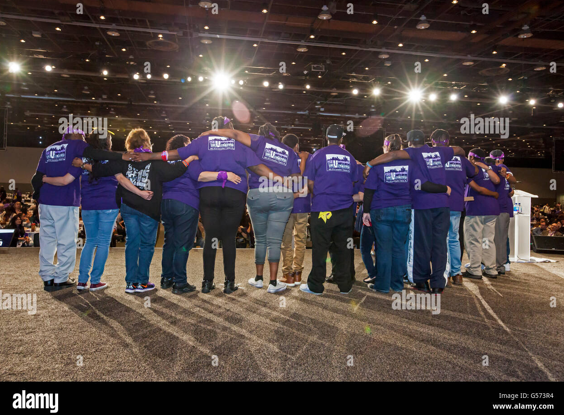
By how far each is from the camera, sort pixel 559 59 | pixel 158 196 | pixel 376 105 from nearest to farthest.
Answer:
pixel 158 196 → pixel 559 59 → pixel 376 105

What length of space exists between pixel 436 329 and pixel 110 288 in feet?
9.66

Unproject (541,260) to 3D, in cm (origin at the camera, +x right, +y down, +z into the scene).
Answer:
(458, 94, 658)

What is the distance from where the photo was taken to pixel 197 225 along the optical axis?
3.67 m

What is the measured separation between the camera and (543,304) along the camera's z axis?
3406mm

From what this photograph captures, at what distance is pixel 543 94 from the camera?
1350 centimetres

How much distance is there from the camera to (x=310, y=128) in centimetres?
2004

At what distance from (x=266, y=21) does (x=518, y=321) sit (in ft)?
27.1

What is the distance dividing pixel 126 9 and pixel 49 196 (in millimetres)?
6615

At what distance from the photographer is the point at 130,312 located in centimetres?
283

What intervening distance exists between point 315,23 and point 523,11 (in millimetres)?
4465

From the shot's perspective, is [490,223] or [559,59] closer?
[490,223]

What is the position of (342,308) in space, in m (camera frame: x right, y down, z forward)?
(0.49, 0.83, 3.05)

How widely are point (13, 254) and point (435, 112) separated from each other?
15.4 metres

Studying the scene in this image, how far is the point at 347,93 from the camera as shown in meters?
14.0

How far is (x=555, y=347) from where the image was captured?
2276 mm

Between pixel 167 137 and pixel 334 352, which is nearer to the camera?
pixel 334 352

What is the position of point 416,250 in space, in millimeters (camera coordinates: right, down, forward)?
(1331, 427, 3697)

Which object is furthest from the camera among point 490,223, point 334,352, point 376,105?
point 376,105

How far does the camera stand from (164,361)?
6.25 ft

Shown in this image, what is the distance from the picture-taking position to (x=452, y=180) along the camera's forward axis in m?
4.20

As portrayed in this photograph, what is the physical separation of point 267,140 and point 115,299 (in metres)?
1.96
